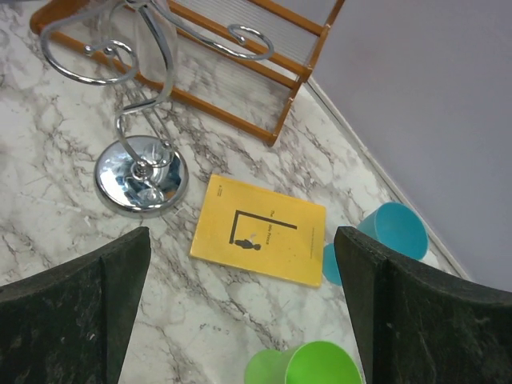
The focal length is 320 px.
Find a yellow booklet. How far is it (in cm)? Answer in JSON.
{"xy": [253, 228], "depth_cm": 51.7}
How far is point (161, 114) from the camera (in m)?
0.585
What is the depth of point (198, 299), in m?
0.458
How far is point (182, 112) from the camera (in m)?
0.600
